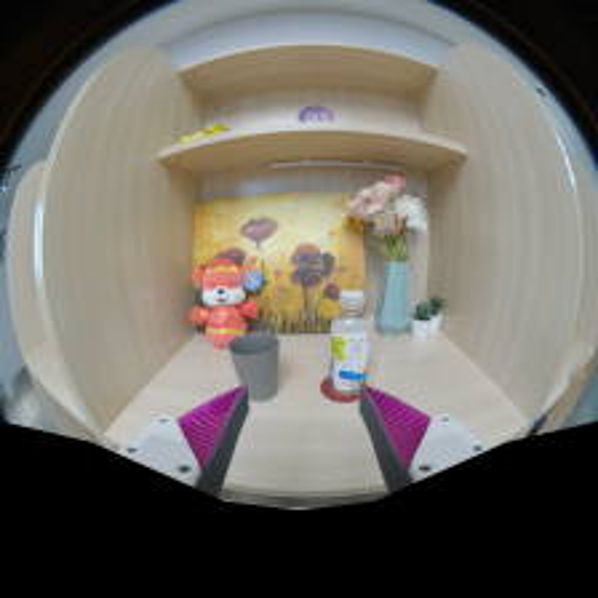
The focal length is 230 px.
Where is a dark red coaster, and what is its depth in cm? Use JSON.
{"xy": [327, 388], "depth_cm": 40.7}
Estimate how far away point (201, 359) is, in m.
0.526
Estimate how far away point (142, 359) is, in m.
0.403
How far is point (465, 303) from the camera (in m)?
0.478
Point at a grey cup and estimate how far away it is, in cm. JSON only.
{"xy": [254, 356], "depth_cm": 33.8}
